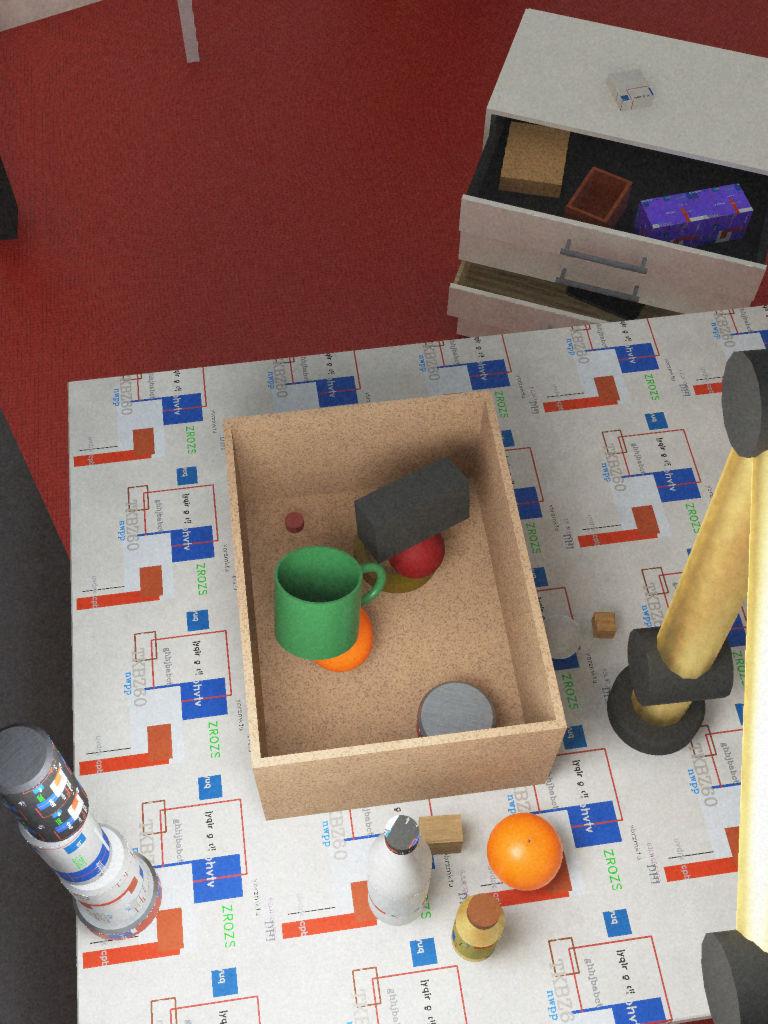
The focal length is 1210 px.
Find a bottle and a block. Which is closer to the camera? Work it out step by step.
Bottle: pixel (477, 927), depth ≈ 110.6 cm
Block: pixel (412, 509), depth ≈ 128.6 cm
Depths: 110.6 < 128.6
Closer to the camera: bottle
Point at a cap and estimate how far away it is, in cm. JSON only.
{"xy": [294, 522], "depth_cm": 144.0}
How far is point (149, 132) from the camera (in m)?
2.984
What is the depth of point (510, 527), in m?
1.279
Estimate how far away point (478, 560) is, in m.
1.430
